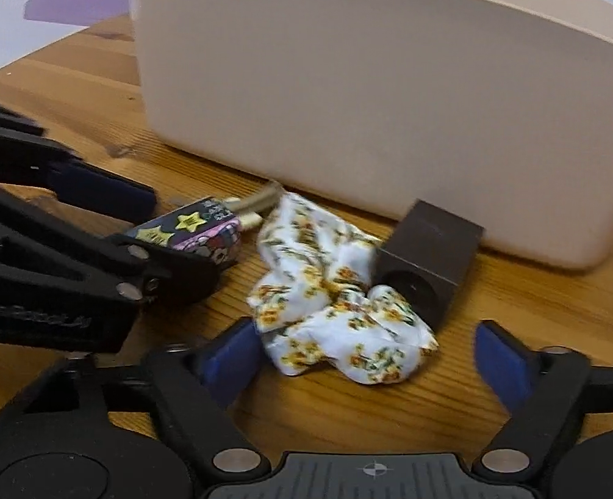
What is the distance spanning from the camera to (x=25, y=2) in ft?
2.409

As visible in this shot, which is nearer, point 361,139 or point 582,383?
point 582,383

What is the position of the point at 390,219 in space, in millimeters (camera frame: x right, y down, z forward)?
(42, -15, 226)

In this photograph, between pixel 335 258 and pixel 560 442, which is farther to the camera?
pixel 335 258

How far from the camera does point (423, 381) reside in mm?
162

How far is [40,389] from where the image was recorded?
0.255ft

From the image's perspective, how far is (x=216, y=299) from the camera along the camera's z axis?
185 millimetres

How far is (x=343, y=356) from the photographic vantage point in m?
0.150

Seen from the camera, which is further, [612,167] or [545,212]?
[545,212]

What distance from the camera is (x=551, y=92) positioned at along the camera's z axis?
0.139 m

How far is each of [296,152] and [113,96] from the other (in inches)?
7.47

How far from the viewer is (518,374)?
99mm

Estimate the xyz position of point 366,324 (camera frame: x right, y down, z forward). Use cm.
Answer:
(2.0, 2.5, 15.1)

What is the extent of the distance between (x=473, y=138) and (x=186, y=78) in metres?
0.137

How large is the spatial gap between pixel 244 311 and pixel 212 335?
0.057ft

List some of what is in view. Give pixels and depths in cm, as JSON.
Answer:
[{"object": "tall beige bin", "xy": [408, 98], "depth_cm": 16.5}, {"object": "brown block", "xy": [431, 257], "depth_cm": 16.5}, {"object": "floral fabric scrunchie", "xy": [340, 325], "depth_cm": 15.1}, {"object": "beige hair clip", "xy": [254, 203], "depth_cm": 21.7}]

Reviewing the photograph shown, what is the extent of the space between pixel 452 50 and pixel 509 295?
0.374 ft

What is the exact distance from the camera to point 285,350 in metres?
0.154
